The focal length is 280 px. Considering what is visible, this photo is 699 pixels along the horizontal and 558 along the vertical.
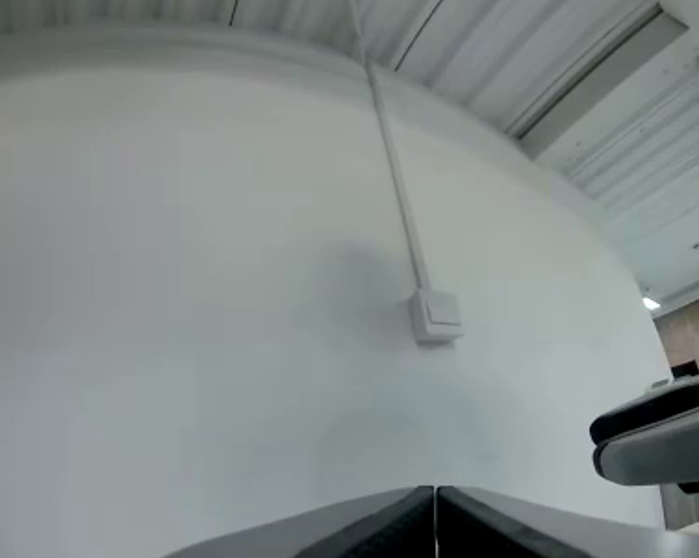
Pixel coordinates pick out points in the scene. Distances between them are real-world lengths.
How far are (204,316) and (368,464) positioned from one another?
0.294 meters

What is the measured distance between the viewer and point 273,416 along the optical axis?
1.082 ft

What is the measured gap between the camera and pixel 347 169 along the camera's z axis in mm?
640

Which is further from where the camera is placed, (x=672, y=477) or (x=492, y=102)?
(x=492, y=102)

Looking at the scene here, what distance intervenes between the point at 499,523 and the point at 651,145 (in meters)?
2.339

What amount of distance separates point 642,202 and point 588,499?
89.49 inches

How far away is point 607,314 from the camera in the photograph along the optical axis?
826 millimetres

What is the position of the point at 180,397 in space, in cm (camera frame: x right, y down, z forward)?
(-21.0, 12.8, 31.3)

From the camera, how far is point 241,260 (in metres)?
0.438

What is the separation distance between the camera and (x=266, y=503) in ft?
0.881

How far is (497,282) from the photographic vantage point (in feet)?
2.046

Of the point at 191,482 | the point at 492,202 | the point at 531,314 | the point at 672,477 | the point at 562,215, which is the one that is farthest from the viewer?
the point at 562,215

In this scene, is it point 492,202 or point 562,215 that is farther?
point 562,215

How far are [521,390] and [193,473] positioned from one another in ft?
1.900

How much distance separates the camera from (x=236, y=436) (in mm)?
305

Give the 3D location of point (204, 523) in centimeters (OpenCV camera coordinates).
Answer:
(-18.5, 25.3, 23.9)

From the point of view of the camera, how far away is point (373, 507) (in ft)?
0.232

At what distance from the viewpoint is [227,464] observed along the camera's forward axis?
0.933ft

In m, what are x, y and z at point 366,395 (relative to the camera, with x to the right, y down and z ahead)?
(0.018, 0.164, 0.377)

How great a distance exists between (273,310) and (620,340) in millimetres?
1258

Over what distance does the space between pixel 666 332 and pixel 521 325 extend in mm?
4504

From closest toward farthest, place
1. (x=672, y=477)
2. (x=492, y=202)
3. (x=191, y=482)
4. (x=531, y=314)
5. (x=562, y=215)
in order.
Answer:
(x=672, y=477) → (x=191, y=482) → (x=531, y=314) → (x=492, y=202) → (x=562, y=215)
